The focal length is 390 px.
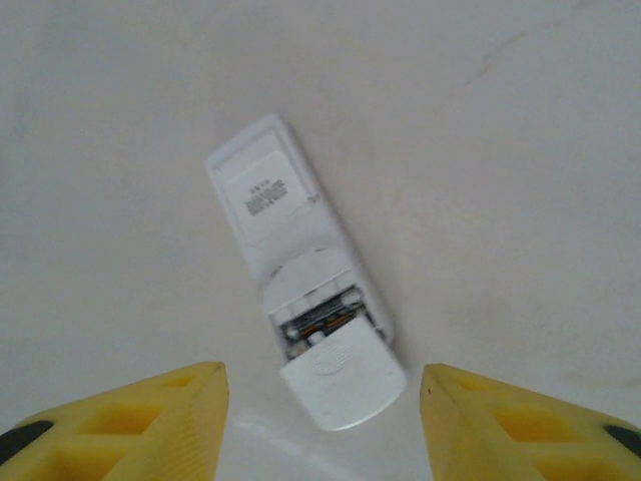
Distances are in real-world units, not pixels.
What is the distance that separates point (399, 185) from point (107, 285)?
0.654ft

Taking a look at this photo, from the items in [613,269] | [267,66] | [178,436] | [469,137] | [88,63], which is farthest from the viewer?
[88,63]

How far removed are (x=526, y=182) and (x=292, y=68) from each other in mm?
148

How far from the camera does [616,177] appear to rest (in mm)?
170

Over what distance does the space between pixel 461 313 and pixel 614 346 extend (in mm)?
60

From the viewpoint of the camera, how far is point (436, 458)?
8.3 cm

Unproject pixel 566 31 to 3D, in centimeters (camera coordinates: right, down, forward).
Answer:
(12.0, -10.1, 18.9)

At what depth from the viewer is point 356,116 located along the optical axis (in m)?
0.22

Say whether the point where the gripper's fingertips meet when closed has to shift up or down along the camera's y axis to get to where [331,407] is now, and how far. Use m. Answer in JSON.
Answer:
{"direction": "down", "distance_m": 0.046}

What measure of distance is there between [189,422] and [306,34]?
0.23 meters

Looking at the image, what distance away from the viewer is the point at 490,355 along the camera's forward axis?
0.17m

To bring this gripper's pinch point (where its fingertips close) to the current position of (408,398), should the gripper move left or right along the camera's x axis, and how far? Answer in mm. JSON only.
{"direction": "right", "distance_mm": 41}

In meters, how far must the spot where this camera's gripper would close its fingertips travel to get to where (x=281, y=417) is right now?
0.12

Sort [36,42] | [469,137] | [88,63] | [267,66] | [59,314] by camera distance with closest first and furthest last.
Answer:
[469,137] < [267,66] < [59,314] < [88,63] < [36,42]

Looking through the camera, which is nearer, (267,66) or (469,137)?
(469,137)

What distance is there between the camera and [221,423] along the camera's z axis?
0.09 meters

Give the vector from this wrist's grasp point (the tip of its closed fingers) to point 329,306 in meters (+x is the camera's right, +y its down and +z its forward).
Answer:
(0.004, -0.002, 0.094)

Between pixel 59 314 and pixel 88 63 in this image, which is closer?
pixel 59 314

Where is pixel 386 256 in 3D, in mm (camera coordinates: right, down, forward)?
(34, 8, 199)

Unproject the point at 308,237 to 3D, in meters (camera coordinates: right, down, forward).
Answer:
(-0.005, -0.001, 0.197)

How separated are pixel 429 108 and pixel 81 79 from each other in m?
0.27

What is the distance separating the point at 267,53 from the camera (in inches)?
9.77

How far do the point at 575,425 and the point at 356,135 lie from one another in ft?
0.58

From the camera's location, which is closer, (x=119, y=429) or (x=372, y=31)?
(x=119, y=429)

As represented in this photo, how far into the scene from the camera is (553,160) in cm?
18.1

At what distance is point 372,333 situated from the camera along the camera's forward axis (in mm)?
187

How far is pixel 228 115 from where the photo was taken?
0.25 m
